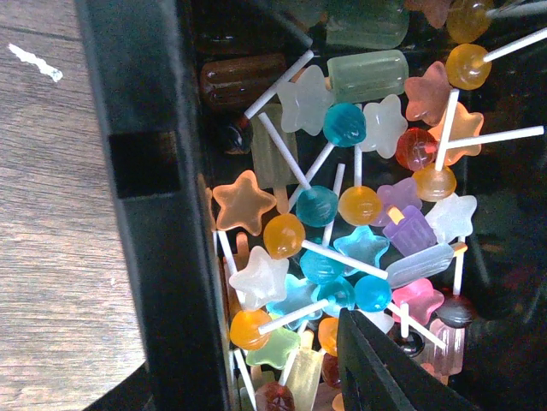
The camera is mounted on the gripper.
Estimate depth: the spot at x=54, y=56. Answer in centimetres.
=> 9.8cm
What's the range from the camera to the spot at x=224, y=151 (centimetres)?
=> 11.2cm
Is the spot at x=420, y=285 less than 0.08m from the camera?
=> no
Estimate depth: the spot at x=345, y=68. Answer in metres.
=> 0.113m
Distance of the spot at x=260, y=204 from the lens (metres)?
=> 0.115m
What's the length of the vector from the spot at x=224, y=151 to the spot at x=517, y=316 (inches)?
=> 4.8in
